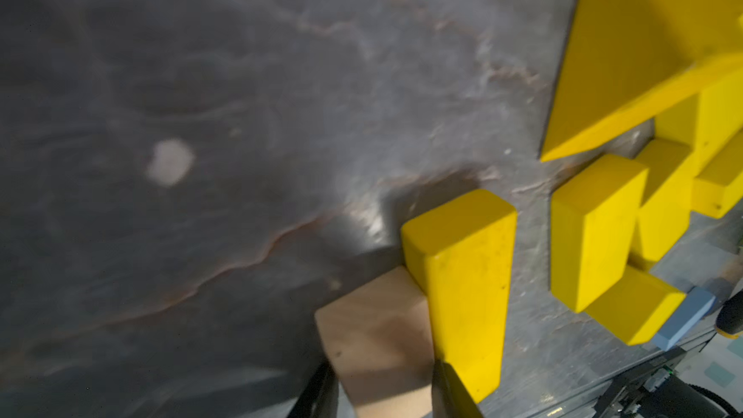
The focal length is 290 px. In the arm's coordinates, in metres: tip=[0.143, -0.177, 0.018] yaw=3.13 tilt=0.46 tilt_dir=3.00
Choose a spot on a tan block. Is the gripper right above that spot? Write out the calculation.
Tan block: pixel (376, 350)
Spot straight below the gripper: (381, 379)
Offset right in the image ~ -0.004 m
Offset up in the image ~ 0.023 m
Image right, in the arm's axes = (cos(yaw), sin(yaw)) = (cos(3.13), sin(3.13)) = (-1.000, 0.012)
Image up, in the arm's axes = (-sin(yaw), cos(yaw)) = (-0.012, -1.000)
Move = offset right * image right + offset up * image up = -0.004 * (-1.000, 0.012) + 0.023 * (-0.012, -1.000) = (0.004, -0.023) m
New position = tip + move = (0.143, -0.177) + (0.004, -0.023) = (0.147, -0.200) m
Distance to move = sqrt(0.004**2 + (-0.023)**2) = 0.023 m
Lined up (within 0.02 m)? 0.023 >= 0.02, so no
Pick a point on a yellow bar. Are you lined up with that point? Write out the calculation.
Yellow bar: pixel (463, 288)
Spot straight below the gripper: (381, 379)
Offset right in the image ~ 0.021 m
Offset up in the image ~ 0.036 m
Image right, in the arm's axes = (cos(yaw), sin(yaw)) = (cos(3.13), sin(3.13)) = (-1.000, 0.012)
Image up, in the arm's axes = (-sin(yaw), cos(yaw)) = (-0.012, -1.000)
Move = offset right * image right + offset up * image up = 0.021 * (-1.000, 0.012) + 0.036 * (-0.012, -1.000) = (-0.021, -0.036) m
New position = tip + move = (0.143, -0.177) + (-0.021, -0.036) = (0.122, -0.213) m
Distance to move = sqrt((-0.021)**2 + (-0.036)**2) = 0.042 m
Lined up (within 0.02 m)? 0.042 >= 0.02, so no
